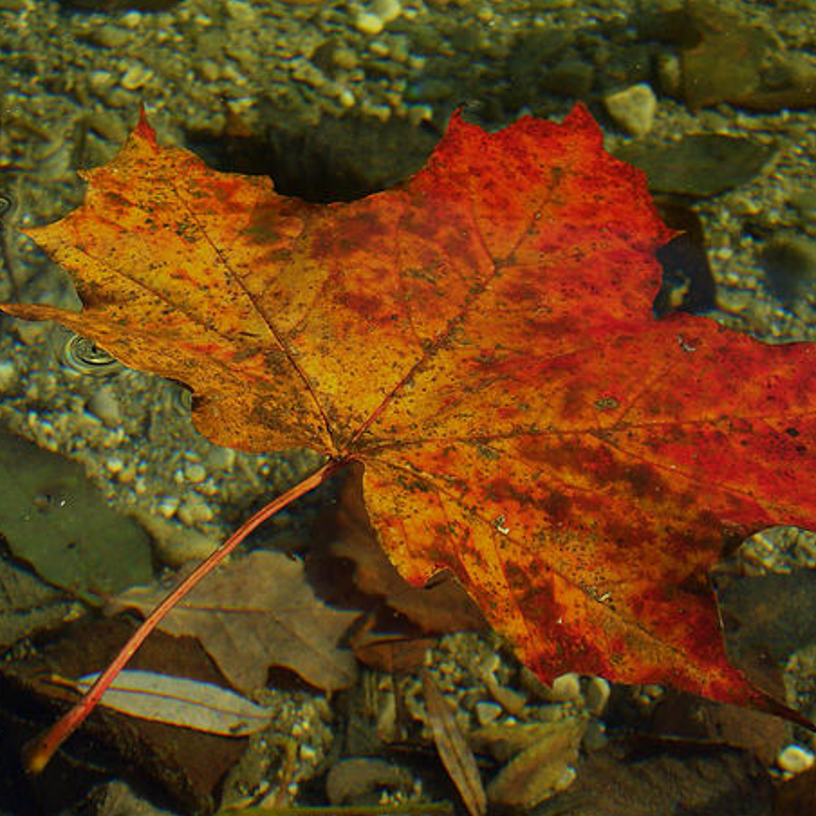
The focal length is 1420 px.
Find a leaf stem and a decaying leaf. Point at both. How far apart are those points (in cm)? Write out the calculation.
Leaf stem: at (145, 629), depth: about 23.1 cm
Decaying leaf: at (493, 381), depth: about 24.7 cm
Difference across the image: about 7.0 cm
Depth difference = 24.7 - 23.1 = 1.6 cm
Straight-line distance = sqrt(difference across the image^2 + depth difference^2) = sqrt(7.0^2 + 1.6^2) = 7.2 cm
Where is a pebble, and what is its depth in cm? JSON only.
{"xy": [813, 271], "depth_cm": 31.8}
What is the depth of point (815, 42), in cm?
37.9
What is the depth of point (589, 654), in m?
0.223
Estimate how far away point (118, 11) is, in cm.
36.6
